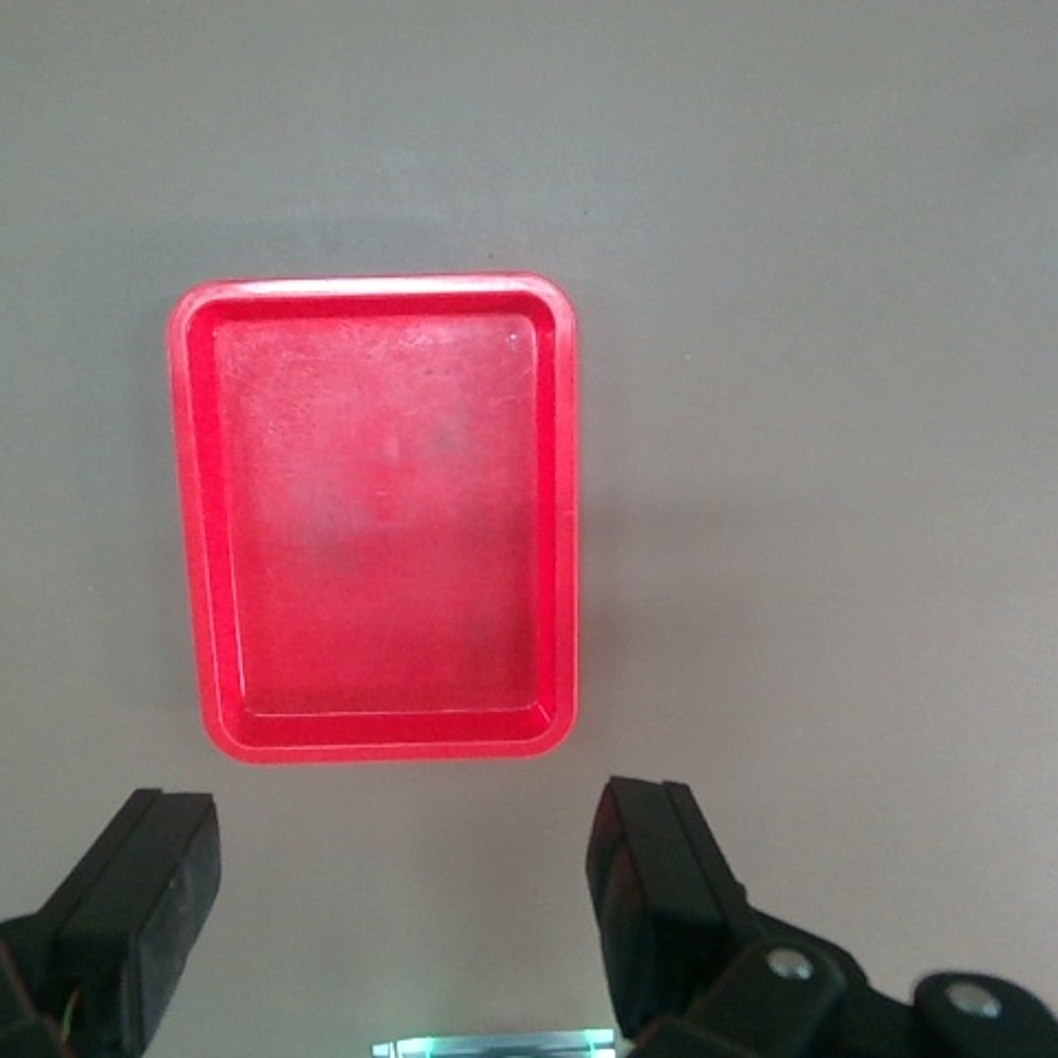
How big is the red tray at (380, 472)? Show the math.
True span ≈ 32.8 cm
Edges: (369, 279), (380, 757)
Span in the image = √((380 − 369)² + (757 − 279)²) = 478 px
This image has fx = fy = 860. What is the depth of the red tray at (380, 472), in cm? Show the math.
Depth = focal length × true span / span in the image = 860 × 32.8 / 478 = 59.0 cm
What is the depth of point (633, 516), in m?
0.602
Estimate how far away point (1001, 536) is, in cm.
60.5
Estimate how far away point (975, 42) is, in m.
0.539
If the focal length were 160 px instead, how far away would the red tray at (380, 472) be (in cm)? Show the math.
Depth = focal length × true span / span in the image = 160 × 32.8 / 478 = 11.0 cm
